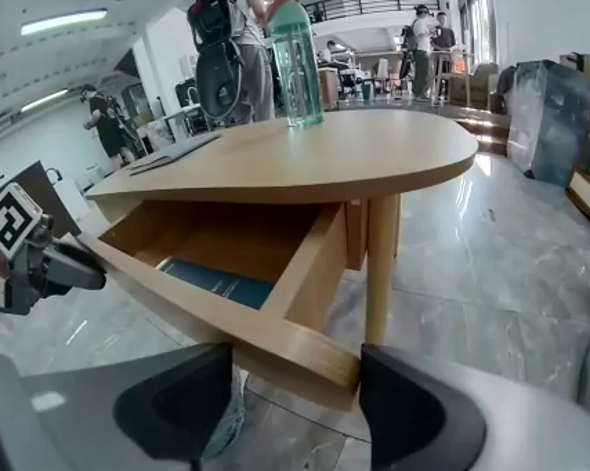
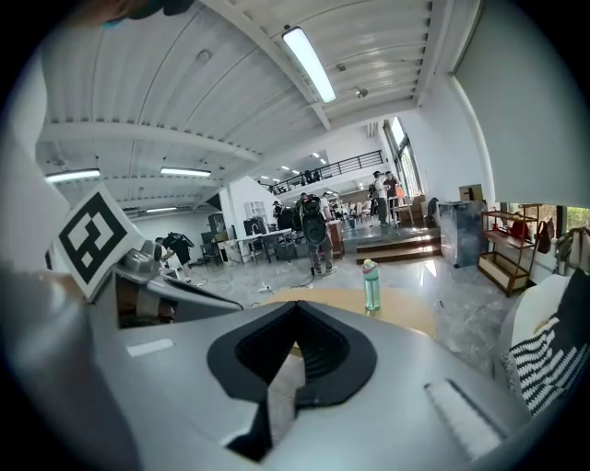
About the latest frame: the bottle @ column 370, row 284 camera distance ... 59.0 centimeters
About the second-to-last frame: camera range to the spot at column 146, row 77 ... 307.3 centimeters
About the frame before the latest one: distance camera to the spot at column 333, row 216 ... 17.2 centimeters
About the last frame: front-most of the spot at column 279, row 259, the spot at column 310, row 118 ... The spot at column 310, row 118
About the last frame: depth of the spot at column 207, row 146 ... 203.5 centimeters
